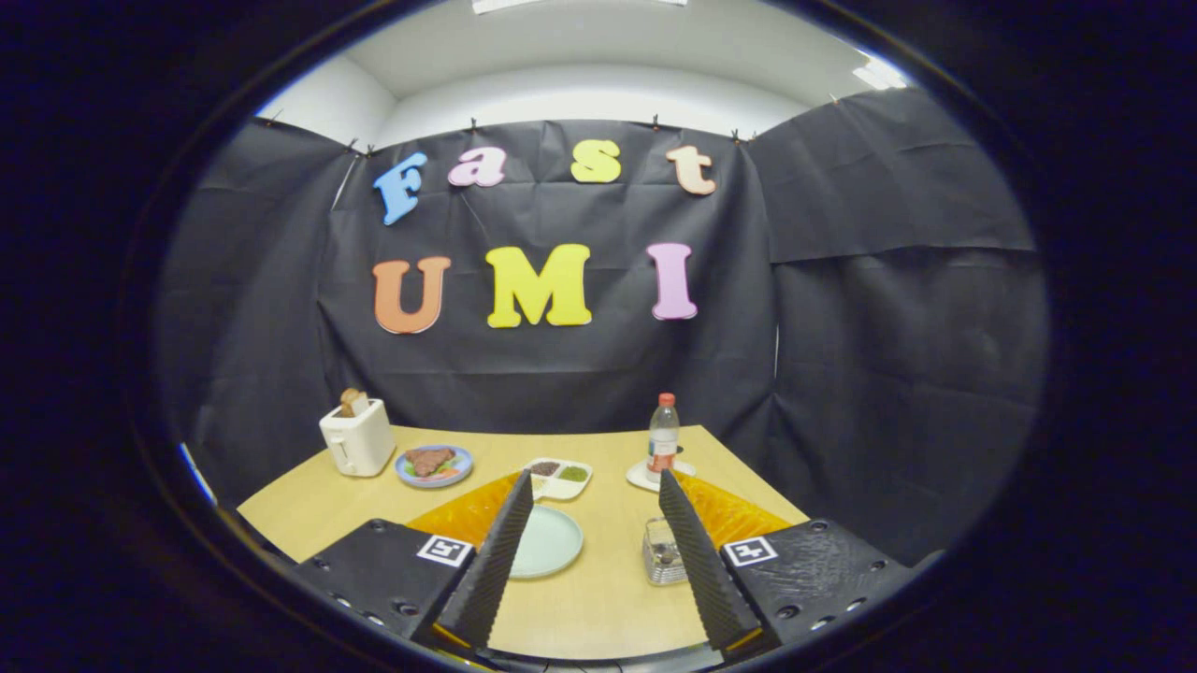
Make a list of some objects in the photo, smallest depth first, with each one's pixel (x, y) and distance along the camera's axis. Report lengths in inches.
white plate: [551, 539]; 15.2 in
cooked steak: [425, 463]; 21.7 in
white divided sauce dish: [550, 486]; 22.1 in
plastic bottle with red cap: [664, 429]; 22.4 in
blue plate: [459, 466]; 23.1 in
white plate: [637, 475]; 24.2 in
colorful foam letter: [397, 186]; 31.2 in
colorful foam letter: [389, 315]; 34.1 in
colorful foam letter: [481, 166]; 34.5 in
colorful foam letter: [596, 162]; 37.7 in
colorful foam letter: [689, 164]; 39.0 in
colorful foam letter: [561, 276]; 39.4 in
colorful foam letter: [673, 303]; 41.1 in

